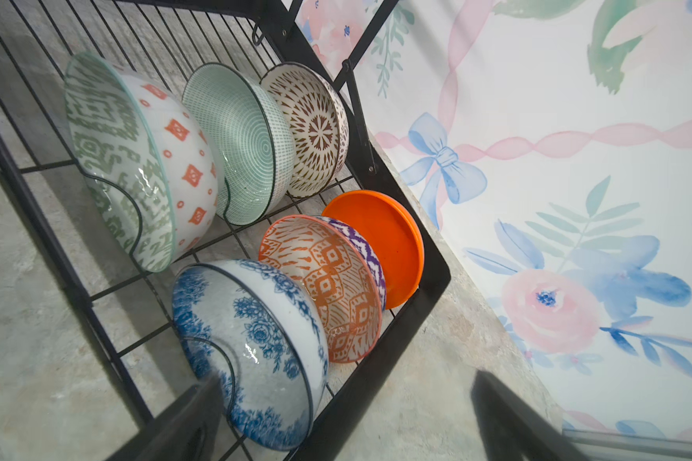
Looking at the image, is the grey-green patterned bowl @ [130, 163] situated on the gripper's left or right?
left

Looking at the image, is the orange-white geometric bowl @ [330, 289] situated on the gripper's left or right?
left

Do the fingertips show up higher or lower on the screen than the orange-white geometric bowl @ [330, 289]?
lower

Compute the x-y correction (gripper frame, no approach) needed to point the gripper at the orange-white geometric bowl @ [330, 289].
left: 0.6 inches, then down: 2.8 inches

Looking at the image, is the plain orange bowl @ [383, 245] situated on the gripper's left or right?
right

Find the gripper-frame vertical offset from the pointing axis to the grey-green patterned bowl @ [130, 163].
up: 1.7 inches

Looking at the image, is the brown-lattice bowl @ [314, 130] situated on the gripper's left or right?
left

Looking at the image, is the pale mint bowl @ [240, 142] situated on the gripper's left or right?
left

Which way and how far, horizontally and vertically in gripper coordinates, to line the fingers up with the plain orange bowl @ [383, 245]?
right: 1.5 inches, then down: 1.7 inches

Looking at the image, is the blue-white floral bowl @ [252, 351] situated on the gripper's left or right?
left

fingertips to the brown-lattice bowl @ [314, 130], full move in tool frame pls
left: 1.2 inches, then up: 2.3 inches, then forward: 8.2 inches

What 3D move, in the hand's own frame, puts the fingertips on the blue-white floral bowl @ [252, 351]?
left: 2.8 inches, then down: 3.1 inches, then forward: 3.3 inches

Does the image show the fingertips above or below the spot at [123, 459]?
above

